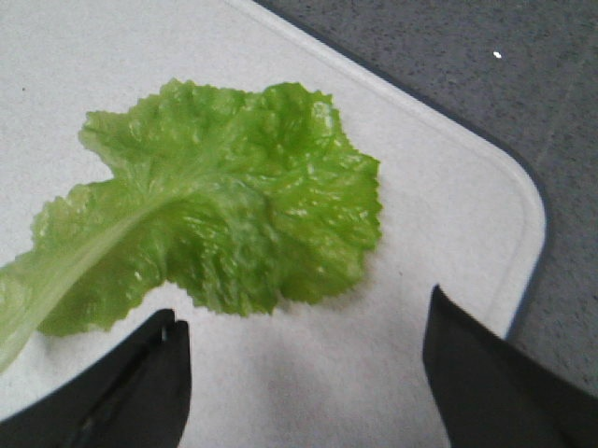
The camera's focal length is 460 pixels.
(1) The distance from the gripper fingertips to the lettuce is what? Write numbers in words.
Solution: Eight centimetres
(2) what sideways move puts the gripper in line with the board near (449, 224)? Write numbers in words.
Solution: Right seven centimetres
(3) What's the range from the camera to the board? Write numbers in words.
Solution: Twenty-two centimetres
